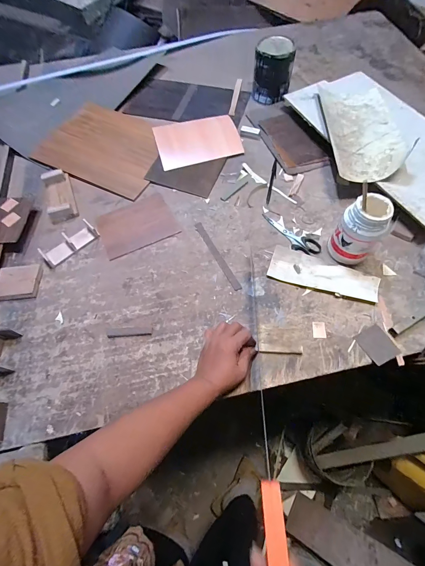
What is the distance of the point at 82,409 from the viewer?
478 millimetres

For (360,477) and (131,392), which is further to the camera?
(360,477)

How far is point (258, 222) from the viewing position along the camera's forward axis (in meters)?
0.646

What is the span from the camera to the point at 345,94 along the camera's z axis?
2.495 feet

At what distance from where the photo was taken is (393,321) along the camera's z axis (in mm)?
524

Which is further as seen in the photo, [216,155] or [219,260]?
[216,155]

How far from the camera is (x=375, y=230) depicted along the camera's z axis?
0.499 m

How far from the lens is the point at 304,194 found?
677 millimetres

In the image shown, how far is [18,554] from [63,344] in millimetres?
384

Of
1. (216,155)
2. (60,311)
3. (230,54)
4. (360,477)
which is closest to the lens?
(60,311)

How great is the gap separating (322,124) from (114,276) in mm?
630

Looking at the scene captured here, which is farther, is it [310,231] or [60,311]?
[310,231]

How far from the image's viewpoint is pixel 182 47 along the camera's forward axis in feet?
3.373

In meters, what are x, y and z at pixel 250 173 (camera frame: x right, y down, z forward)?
(0.096, -0.276, 0.712)

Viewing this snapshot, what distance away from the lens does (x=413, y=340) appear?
0.512 meters

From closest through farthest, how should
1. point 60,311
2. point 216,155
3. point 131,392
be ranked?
point 131,392 → point 60,311 → point 216,155

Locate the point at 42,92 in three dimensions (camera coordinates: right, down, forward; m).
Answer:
(-0.512, -0.574, 0.855)

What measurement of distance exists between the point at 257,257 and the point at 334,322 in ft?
0.657

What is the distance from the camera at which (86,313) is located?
55.8 cm

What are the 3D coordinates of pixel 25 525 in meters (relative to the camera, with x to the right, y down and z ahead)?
(-0.129, 0.167, 0.196)

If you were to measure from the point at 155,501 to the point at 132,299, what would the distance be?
851 mm

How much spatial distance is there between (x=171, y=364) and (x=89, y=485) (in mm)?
255

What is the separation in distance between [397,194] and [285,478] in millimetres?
977
